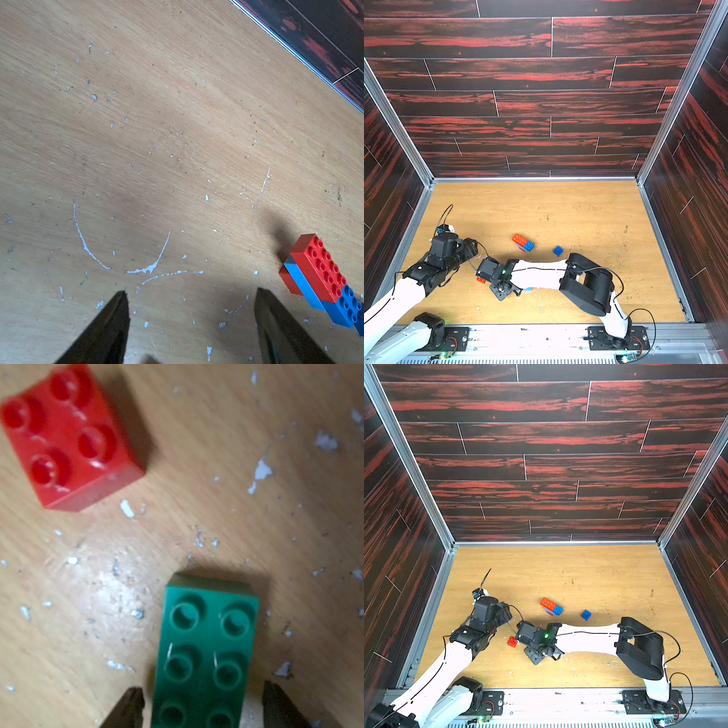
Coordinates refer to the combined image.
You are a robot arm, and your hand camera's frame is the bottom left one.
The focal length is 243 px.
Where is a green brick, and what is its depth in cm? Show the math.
Position in the image: (202, 647)
Opposite edges: (156, 672), (247, 684)
Span in pixels = sqrt((247 - 156)^2 + (684 - 672)^2) = 92 px
Actual span ≈ 3.1 cm
Distance = focal length * actual span / span in pixels = 243 * 3.1 / 92 = 8.2 cm
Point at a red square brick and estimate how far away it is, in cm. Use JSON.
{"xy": [67, 435], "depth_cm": 7.4}
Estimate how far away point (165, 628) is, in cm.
8.1
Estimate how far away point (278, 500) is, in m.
0.094
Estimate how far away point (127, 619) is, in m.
0.102
